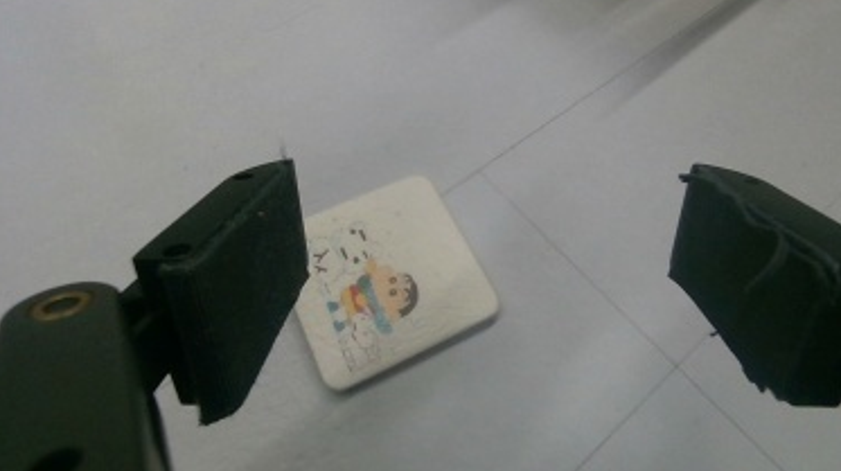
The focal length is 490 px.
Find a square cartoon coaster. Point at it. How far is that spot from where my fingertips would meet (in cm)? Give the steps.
Where the fingertips would meet: pixel (479, 215), depth: about 10.8 cm
Square cartoon coaster: pixel (400, 291), depth: about 15.0 cm
Ahead = object depth - fingertip depth = 15.0 - 10.8 = 4.2 cm
Right of the fingertips: about -2.2 cm
Down from the fingertips: about 2.1 cm
Distance = sqrt(ahead^2 + right^2 + down^2) = sqrt(4.2^2 + (-2.2)^2 + 2.1^2) = 5.2 cm
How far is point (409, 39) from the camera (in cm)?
20.9
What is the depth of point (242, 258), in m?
0.078
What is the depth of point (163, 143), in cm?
18.0
